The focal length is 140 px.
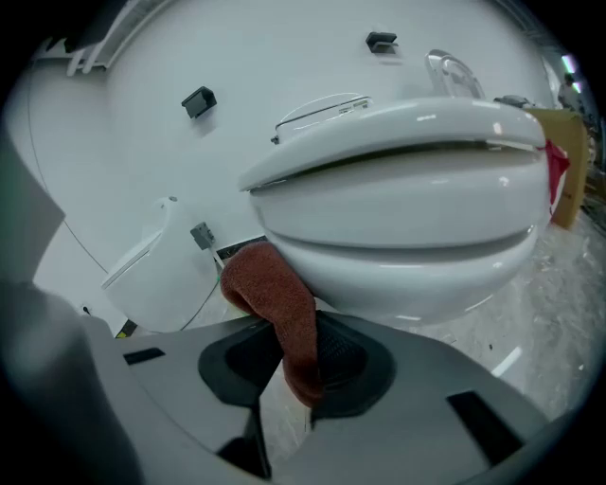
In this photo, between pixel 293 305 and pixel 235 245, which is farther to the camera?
pixel 235 245

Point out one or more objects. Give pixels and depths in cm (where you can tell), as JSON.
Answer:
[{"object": "toilet", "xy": [399, 237]}, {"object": "red-brown cloth", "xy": [280, 303], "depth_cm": 7.9}]

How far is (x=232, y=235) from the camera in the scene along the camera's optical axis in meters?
1.01

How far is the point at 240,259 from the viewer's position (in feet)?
0.27

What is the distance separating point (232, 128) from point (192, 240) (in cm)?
68.3

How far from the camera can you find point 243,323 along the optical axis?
0.07 meters

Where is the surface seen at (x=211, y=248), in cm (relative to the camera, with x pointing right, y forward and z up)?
(-37.6, 53.3, -3.4)

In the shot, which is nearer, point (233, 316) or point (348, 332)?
point (348, 332)

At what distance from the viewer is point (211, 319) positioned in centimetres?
55.8

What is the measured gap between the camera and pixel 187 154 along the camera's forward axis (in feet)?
2.34

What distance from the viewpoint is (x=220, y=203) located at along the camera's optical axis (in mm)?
888

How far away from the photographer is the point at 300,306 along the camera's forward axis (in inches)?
3.19

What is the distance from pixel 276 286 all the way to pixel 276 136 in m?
0.56

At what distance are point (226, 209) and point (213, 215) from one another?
0.13 metres

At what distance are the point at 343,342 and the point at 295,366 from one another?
4.9 centimetres

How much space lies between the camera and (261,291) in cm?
7.9

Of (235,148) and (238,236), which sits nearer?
(235,148)

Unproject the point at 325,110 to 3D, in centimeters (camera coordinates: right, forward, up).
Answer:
(8.1, 39.0, 45.5)
